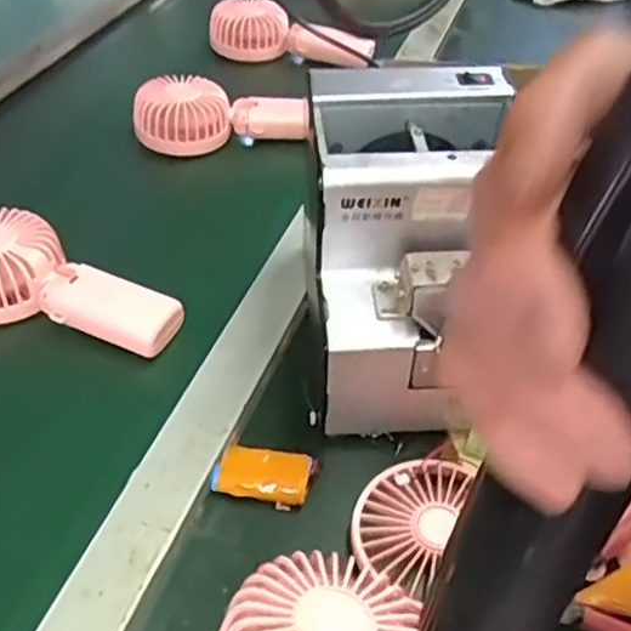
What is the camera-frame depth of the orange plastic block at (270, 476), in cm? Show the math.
Opposite edges: (216, 466), (308, 489)
Actual size across the view ≈ 5.4 cm
Apparent size = √((308 − 216)² + (489 − 466)²) = 95 px
Focal length ≈ 730 px
Depth = focal length × actual size ÷ apparent size = 730 × 5.4 ÷ 95 = 41.5 cm
